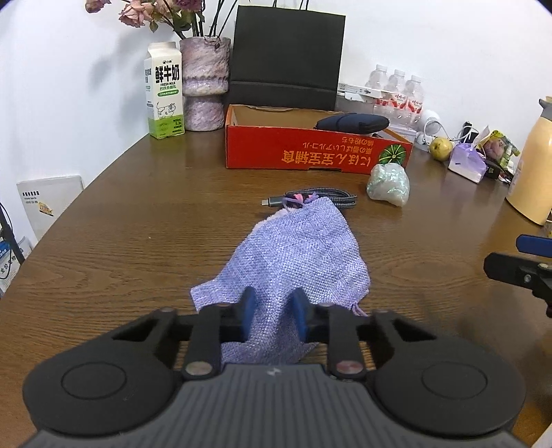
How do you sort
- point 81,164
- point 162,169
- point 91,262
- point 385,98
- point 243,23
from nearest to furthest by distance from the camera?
1. point 91,262
2. point 162,169
3. point 243,23
4. point 385,98
5. point 81,164

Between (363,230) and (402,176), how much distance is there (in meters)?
0.108

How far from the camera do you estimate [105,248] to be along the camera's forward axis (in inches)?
8.84

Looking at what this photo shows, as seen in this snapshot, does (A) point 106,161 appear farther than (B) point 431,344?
Yes

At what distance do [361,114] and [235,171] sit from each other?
0.235 meters

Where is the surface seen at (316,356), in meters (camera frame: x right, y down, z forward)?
(0.028, 0.085, 0.156)

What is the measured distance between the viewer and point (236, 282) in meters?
0.156

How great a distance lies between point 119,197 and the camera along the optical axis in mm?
307

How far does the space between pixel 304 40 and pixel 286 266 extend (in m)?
0.553

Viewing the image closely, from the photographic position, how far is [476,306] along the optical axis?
0.190 m

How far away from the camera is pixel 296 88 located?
53.6 cm

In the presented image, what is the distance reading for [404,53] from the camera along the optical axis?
1.842 feet

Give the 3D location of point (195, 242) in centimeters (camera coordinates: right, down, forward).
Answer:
(-7.8, 1.3, 24.5)

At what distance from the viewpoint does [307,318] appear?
0.324 feet

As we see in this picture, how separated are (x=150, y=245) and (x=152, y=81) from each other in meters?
0.421

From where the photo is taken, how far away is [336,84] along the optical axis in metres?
0.527

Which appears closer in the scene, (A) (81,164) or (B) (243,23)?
(B) (243,23)

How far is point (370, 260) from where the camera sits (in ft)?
0.795

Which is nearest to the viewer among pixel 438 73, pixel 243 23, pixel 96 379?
pixel 96 379

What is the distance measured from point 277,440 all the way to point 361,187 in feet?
1.247

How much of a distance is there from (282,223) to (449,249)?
0.753 feet

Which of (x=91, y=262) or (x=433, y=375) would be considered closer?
(x=433, y=375)

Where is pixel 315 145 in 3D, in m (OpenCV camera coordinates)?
(0.063, -0.131, 0.383)
